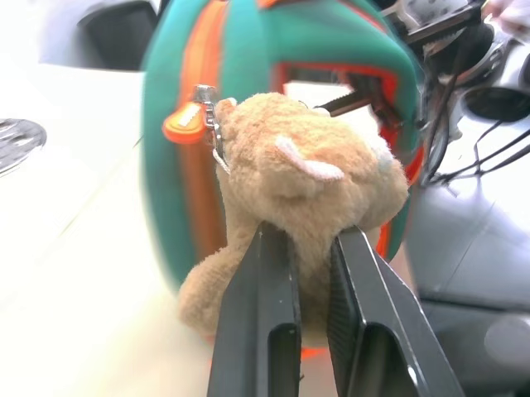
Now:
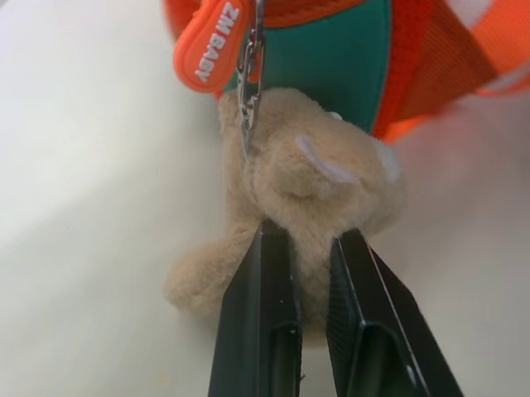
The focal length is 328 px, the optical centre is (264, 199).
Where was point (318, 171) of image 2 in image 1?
moved
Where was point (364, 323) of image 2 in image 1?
on the gripper
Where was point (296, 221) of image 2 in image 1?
moved
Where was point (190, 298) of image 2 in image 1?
moved
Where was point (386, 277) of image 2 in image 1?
on the gripper
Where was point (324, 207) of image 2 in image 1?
moved
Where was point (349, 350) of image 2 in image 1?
on the gripper
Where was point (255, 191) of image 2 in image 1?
moved
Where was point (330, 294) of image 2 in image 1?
on the gripper
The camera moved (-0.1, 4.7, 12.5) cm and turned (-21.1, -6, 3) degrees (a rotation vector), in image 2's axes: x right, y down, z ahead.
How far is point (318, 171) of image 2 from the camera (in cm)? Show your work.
In image 1: it moved, so can't triangulate
Depth by eye ≈ 7.7 cm
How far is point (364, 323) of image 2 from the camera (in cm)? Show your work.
In image 1: it moves with the camera, so can't triangulate
Depth by eye ≈ 5.9 cm
